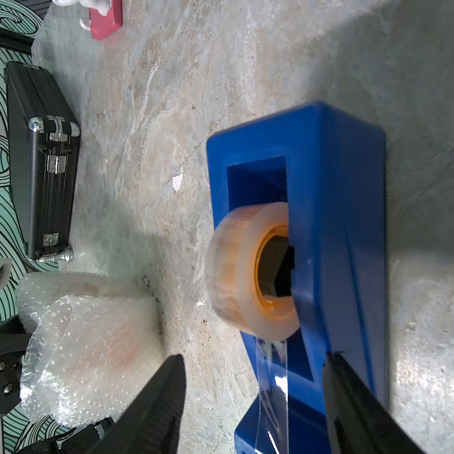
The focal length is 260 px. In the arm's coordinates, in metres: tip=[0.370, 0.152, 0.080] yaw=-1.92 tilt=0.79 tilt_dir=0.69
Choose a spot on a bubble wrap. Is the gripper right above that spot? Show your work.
Bubble wrap: pixel (82, 310)
Spot straight below the gripper: (275, 349)
Error right in the image ≈ -0.177 m
Error up in the image ≈ -0.027 m (measured in the arm's xy plane; from this camera angle, the point appears above the landing spot)
Image right, in the arm's axes = (cos(yaw), sin(yaw)) = (cos(-1.92), sin(-1.92)) = (-0.342, -0.940)
Image up, in the arm's axes = (-sin(yaw), cos(yaw)) = (0.940, -0.342)
Move = error right × image right + error up × image up = -0.177 × (-0.342, -0.940) + (-0.027) × (0.940, -0.342) = (0.035, 0.176) m
New position = tip + move = (0.370, 0.152) + (0.035, 0.176) = (0.405, 0.328) m
Distance to move = √(0.035² + 0.176²) = 0.179 m
Lined up (within 0.02 m)? 0.179 ≥ 0.02, so no
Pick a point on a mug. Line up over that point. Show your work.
Mug: pixel (118, 354)
Spot straight below the gripper: (275, 349)
Error right in the image ≈ -0.184 m
Error up in the image ≈ -0.079 m
Image right, in the arm's axes = (cos(yaw), sin(yaw)) = (cos(-1.92), sin(-1.92)) = (-0.342, -0.940)
Image up, in the arm's axes = (-sin(yaw), cos(yaw)) = (0.940, -0.342)
Move = error right × image right + error up × image up = -0.184 × (-0.342, -0.940) + (-0.079) × (0.940, -0.342) = (-0.011, 0.200) m
New position = tip + move = (0.370, 0.152) + (-0.011, 0.200) = (0.359, 0.352) m
Distance to move = √((-0.011)² + 0.200²) = 0.200 m
Lined up before the move (within 0.02 m)? 0.200 ≥ 0.02, so no
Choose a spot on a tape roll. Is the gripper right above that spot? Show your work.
Tape roll: pixel (231, 267)
Spot straight below the gripper: (275, 349)
Error right in the image ≈ -0.002 m
Error up in the image ≈ 0.038 m
Image right, in the arm's axes = (cos(yaw), sin(yaw)) = (cos(-1.92), sin(-1.92)) = (-0.342, -0.940)
Image up, in the arm's axes = (-sin(yaw), cos(yaw)) = (0.940, -0.342)
Move = error right × image right + error up × image up = -0.002 × (-0.342, -0.940) + 0.038 × (0.940, -0.342) = (0.036, -0.011) m
New position = tip + move = (0.370, 0.152) + (0.036, -0.011) = (0.406, 0.141) m
Distance to move = √(0.036² + (-0.011)²) = 0.038 m
Lined up (within 0.02 m)? 0.038 ≥ 0.02, so no
